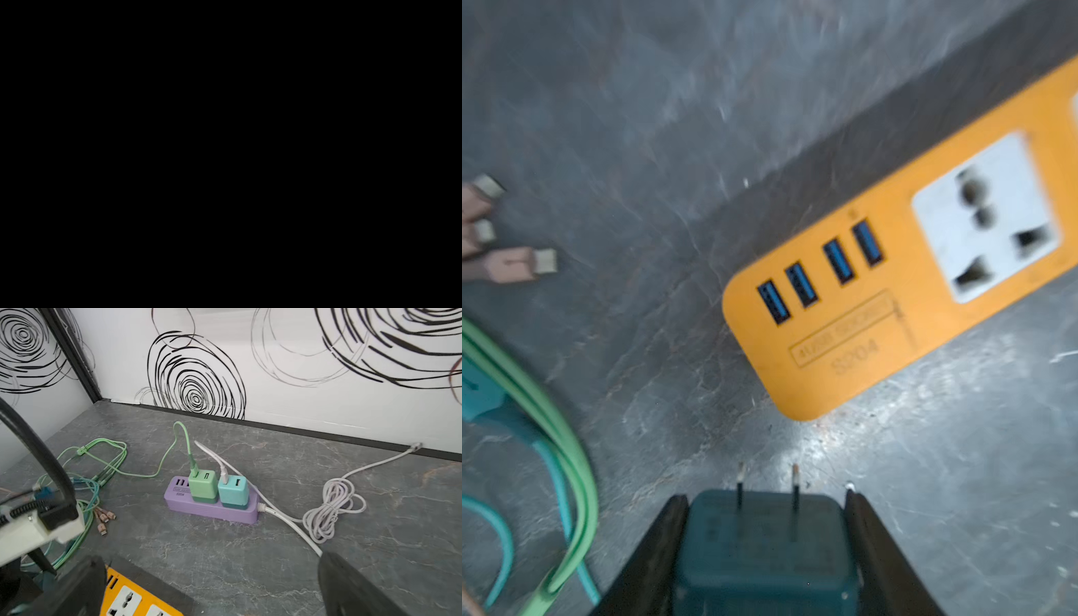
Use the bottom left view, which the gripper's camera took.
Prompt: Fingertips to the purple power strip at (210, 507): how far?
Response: 27.9 centimetres

